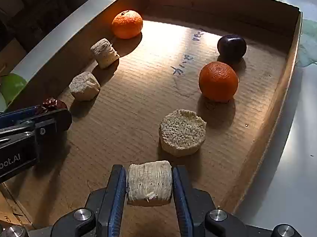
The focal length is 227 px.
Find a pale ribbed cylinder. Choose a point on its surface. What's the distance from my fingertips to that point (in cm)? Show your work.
Where the fingertips would meet: at (148, 174), depth: about 12.9 cm
Pale ribbed cylinder: at (149, 182), depth: about 11.0 cm
Ahead = object depth - fingertip depth = 11.0 - 12.9 = -1.9 cm
Right of the fingertips: about 0.1 cm
Down from the fingertips: about -0.1 cm
Total distance = sqrt(ahead^2 + right^2 + down^2) = sqrt((-1.9)^2 + 0.1^2 + (-0.1)^2) = 1.9 cm
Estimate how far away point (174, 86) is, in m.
0.199
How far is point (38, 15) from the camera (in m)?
1.217
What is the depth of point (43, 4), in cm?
122.6
